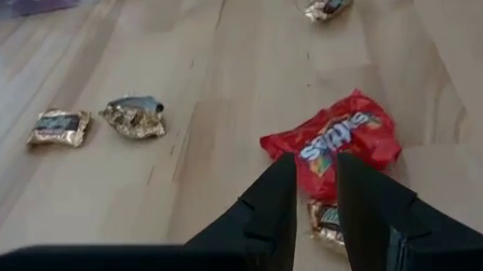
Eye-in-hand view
Viewed from the camera, which direction does the red candy packet @ (349, 127) move if it trades places with the gold candy @ (131, 112): right or left? Answer in JSON.
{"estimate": "left"}
Answer false or true: the red candy packet @ (349, 127) is to the left of the gold candy @ (131, 112). Answer in JSON.
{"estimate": "false"}
